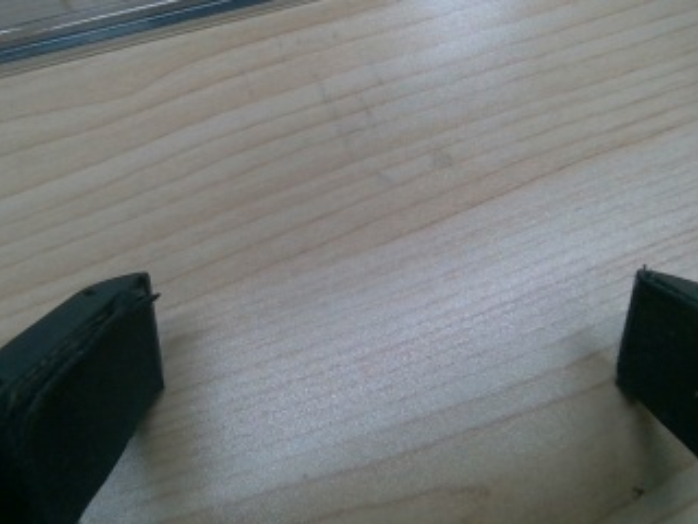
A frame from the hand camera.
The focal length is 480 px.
Q: Give me the range from the camera to the spot at pixel (683, 291).
A: approx. 75mm
Q: distance camera the spot at pixel (158, 184)
A: approx. 119mm
Q: the spot at pixel (371, 339) vs the spot at pixel (83, 402), which is further away
A: the spot at pixel (371, 339)
